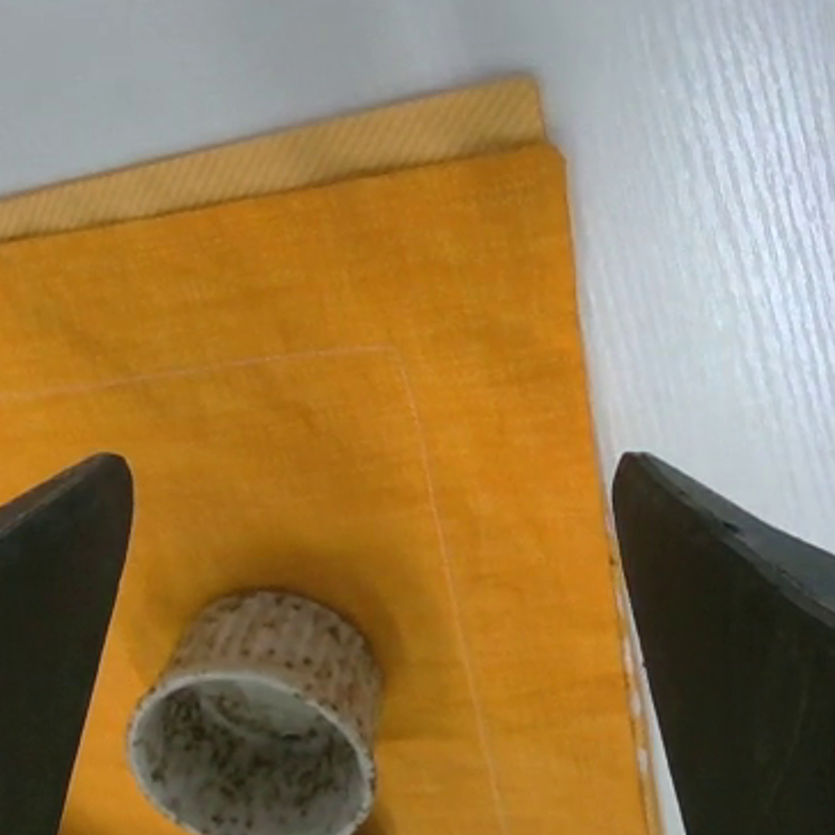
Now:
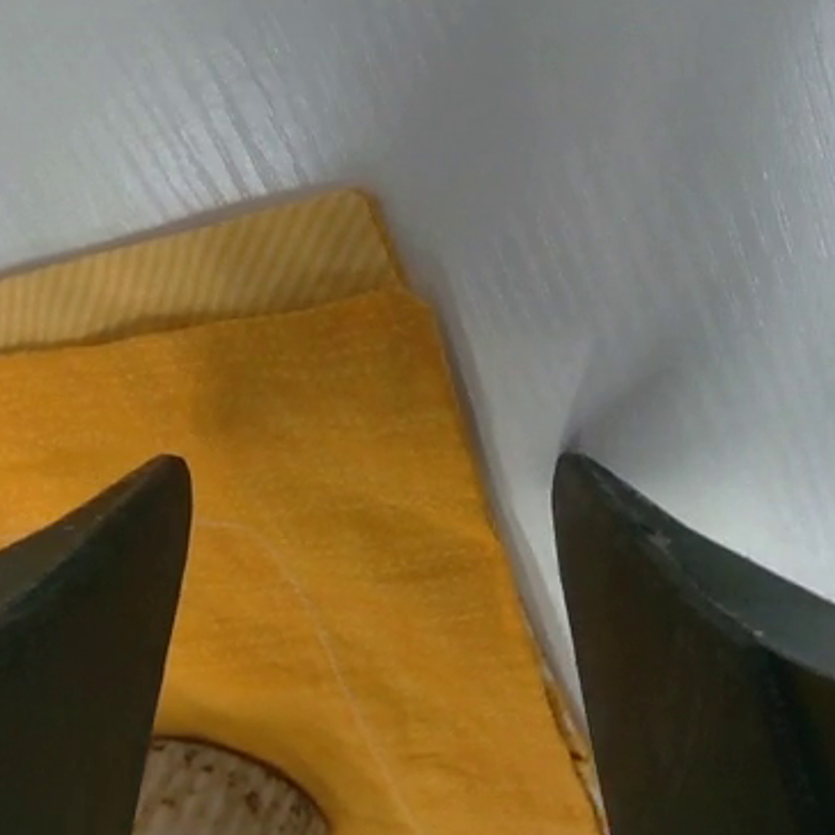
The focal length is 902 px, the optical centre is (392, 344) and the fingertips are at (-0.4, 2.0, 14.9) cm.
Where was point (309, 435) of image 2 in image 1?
[459, 261]
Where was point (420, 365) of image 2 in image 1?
[554, 200]
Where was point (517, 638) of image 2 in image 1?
[586, 434]
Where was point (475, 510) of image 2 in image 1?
[571, 321]
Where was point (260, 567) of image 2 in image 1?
[389, 391]
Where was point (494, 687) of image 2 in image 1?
[562, 483]
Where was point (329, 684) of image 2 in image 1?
[421, 505]
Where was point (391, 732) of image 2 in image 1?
[464, 550]
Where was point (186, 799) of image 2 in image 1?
[283, 624]
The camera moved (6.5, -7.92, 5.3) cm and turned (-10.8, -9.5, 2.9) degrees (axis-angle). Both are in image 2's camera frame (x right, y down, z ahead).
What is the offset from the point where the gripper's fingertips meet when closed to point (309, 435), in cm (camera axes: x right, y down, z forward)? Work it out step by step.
Same point in image 1: (459, 261)
Lens distortion: small
Corrected for the turn = (459, 261) rotated by (10.8, 9.5, -2.9) degrees = (609, 72)
Shift in y = 72 - 435 = -363 px
Pixels from centre = 72 - 344 = -272 px
Depth = (focal length · move down - pixels from centre · move ahead) / shift = (902 · (-7.92) - (-272) · 5.3) / (-363) = (-7143.84 - (-1441.6)) / (-363) = -5702.24 / (-363) = 15.7 cm
Right of the camera = (x - centre x) · depth / focal length = (309 - 392) · 15.7 / 902 = -1.4 cm
Down from the camera = (y - centre y) · depth / focal length = (435 - 344) · 15.7 / 902 = 1.6 cm
From the fingertips = (right, down, depth) - fingertips = (-1.4, 1.6, 15.7) - (-0.4, 2.0, 14.9) = (-1.0, -0.4, 0.8) cm
Between the fingers? maybe
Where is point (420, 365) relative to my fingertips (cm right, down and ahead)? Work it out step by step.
Same point in image 1: (554, 200)
Lens distortion: small
Corrected for the turn = (554, 200) rotated by (10.8, 9.5, -2.9) degrees = (715, -7)
Shift in y = -7 - 365 = -372 px
Pixels from centre = -7 - 344 = -351 px
Depth = (focal length · move down - pixels from centre · move ahead) / shift = (902 · (-7.92) - (-351) · 5.3) / (-372) = (-7143.84 - (-1860.3)) / (-372) = -5283.54 / (-372) = 14.2 cm
Right of the camera = (x - centre x) · depth / focal length = (420 - 392) · 14.2 / 902 = 0.4 cm
Down from the camera = (y - centre y) · depth / focal length = (365 - 344) · 14.2 / 902 = 0.3 cm
From the fingertips = (right, down, depth) - fingertips = (0.4, 0.3, 14.2) - (-0.4, 2.0, 14.9) = (0.8, -1.7, -0.7) cm
Between the fingers? maybe
